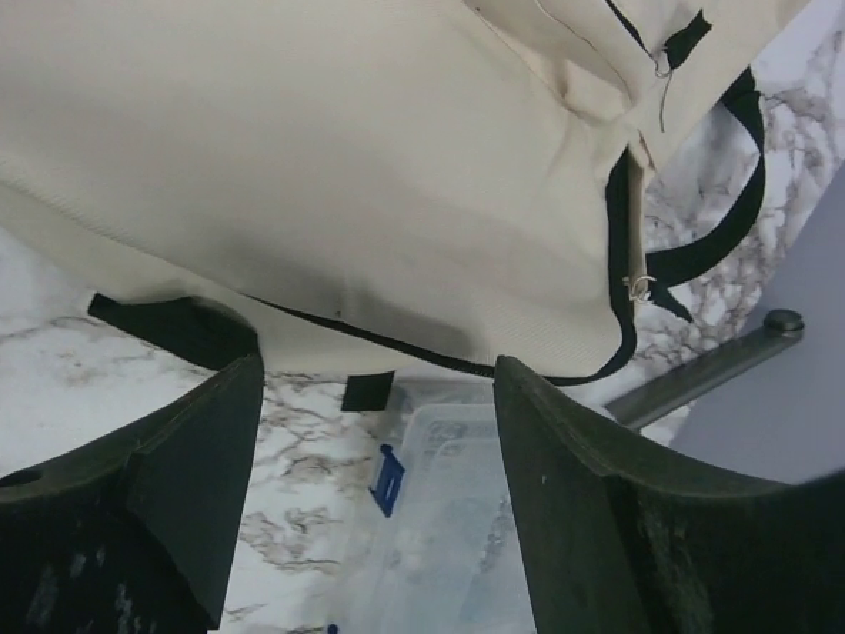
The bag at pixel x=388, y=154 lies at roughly 20 centimeters from the camera.
